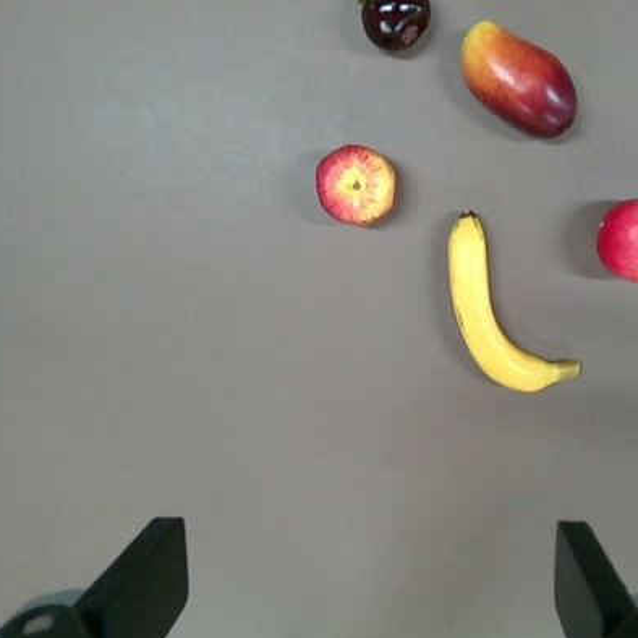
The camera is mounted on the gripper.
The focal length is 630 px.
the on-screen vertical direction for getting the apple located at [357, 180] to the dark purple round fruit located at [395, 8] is up
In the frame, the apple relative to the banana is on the left.
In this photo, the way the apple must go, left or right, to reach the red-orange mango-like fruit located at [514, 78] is right.
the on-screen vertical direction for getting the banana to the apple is up
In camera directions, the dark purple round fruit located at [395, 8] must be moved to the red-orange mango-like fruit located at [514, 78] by 10.1 centimeters right, 6.0 centimeters down and 0.0 centimeters back.
